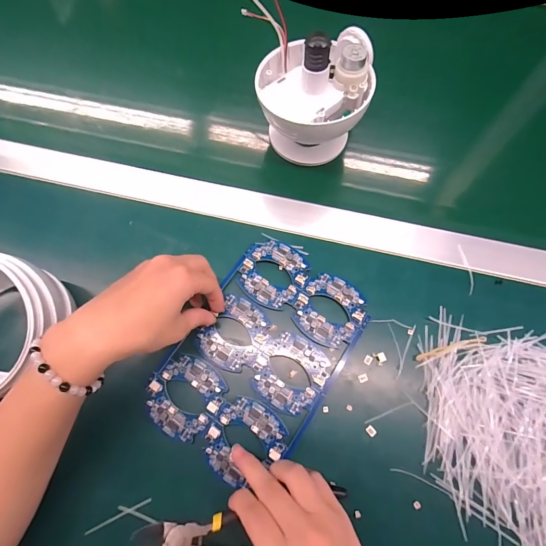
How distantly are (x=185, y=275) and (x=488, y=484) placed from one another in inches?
11.72

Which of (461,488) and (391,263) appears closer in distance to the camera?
(461,488)

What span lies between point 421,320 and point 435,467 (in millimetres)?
124

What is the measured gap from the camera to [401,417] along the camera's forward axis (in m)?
0.288

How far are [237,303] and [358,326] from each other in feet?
0.382

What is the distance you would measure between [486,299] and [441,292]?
45 mm

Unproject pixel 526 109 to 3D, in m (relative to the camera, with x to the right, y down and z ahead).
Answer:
(0.529, -0.340, 0.684)

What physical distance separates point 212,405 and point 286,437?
0.069 m

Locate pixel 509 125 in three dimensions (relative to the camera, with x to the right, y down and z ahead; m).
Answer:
(0.526, -0.329, 0.732)

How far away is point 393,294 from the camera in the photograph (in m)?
0.324

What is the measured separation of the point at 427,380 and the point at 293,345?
12.5 cm

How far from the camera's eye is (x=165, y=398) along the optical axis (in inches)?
11.32

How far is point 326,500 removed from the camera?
231mm

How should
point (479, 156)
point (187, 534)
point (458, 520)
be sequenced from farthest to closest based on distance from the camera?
point (479, 156), point (458, 520), point (187, 534)

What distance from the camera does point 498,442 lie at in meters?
0.279

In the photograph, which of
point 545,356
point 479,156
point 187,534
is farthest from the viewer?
point 479,156

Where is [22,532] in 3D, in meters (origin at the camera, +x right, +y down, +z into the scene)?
(-0.183, 0.189, 0.240)

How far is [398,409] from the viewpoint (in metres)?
0.290

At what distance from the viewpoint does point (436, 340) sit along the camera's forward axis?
30.9 cm

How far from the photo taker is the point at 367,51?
0.310m

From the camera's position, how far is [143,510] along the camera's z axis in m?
0.266

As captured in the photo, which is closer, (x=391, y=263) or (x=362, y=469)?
(x=362, y=469)
